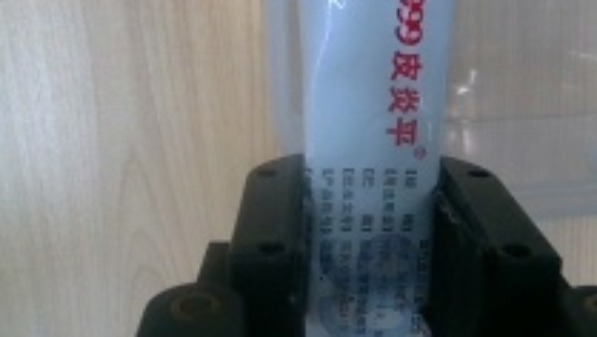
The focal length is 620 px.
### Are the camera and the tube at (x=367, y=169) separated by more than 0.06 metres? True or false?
True.

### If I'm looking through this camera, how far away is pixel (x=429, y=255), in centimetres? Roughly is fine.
Approximately 10 centimetres.

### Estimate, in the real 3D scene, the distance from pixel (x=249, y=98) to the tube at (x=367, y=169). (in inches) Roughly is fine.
Approximately 6 inches.

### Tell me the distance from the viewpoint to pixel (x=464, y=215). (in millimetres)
Approximately 89 millimetres.

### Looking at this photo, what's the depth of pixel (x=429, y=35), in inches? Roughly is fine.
Approximately 3 inches.

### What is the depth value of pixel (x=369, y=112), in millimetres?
Approximately 90 millimetres.

